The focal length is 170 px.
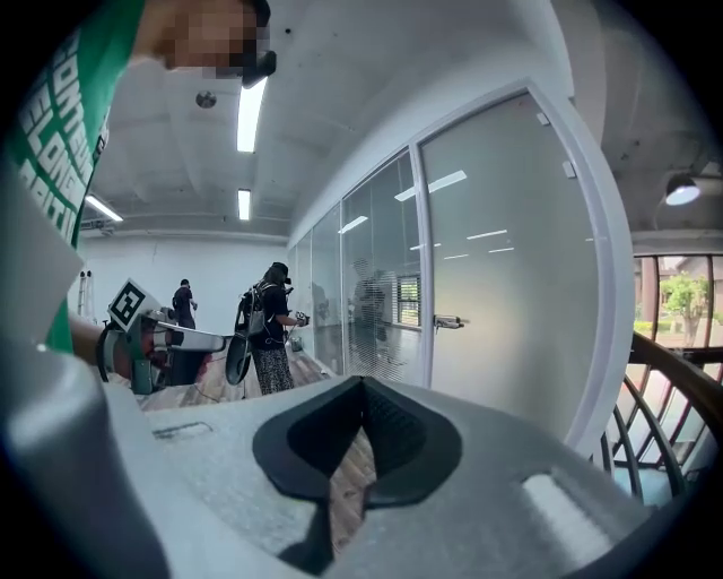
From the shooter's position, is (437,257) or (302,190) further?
(302,190)

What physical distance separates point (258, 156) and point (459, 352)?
3.823 m

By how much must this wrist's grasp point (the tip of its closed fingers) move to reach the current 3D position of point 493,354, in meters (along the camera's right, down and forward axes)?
(0.674, 0.283, 0.614)

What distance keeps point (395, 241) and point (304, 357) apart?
274.3 centimetres

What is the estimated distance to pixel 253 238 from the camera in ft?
13.152

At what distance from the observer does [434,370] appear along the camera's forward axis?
1008 mm

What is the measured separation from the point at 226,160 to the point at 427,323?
3964mm

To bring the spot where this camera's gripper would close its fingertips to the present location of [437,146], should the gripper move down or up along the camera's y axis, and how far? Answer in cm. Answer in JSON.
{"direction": "up", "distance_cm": 102.4}

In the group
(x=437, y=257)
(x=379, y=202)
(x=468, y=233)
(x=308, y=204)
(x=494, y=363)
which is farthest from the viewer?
(x=308, y=204)

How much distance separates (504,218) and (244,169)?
3.971m

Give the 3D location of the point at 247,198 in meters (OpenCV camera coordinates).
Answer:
(-1.922, -1.514, 2.336)

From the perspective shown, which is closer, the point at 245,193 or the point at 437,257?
the point at 437,257

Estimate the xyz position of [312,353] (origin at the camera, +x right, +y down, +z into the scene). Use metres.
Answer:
(-0.931, 1.179, 2.951)

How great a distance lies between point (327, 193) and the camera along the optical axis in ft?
7.450

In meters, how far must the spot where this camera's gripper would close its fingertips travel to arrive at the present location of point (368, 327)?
1.493

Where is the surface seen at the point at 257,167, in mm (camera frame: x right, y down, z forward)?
(-2002, -2286, 2512)

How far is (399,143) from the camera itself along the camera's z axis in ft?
3.703

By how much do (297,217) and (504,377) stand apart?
13.985 feet

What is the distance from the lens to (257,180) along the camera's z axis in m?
2.860

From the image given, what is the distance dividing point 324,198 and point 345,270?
4.203ft

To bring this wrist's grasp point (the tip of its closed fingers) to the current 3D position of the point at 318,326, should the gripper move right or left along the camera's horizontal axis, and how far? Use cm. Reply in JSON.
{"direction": "left", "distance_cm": 71.5}

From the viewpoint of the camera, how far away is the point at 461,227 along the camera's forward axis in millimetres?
860

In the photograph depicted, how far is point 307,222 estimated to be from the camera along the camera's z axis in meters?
2.983

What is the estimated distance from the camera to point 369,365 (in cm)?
156.9

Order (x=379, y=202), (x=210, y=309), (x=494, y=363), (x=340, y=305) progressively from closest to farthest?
(x=494, y=363), (x=379, y=202), (x=340, y=305), (x=210, y=309)

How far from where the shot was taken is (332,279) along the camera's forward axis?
2.148 meters

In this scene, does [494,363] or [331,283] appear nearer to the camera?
[494,363]
